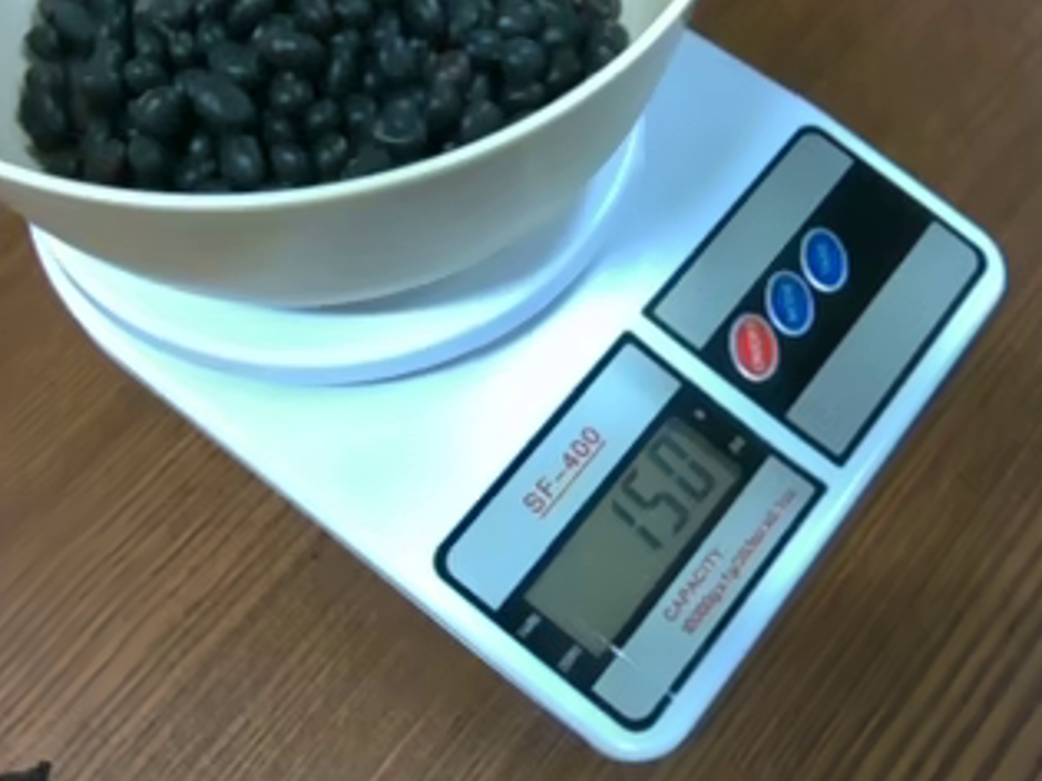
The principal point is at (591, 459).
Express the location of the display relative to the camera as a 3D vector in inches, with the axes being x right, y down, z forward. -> (0.3, 0.7, 8.8)
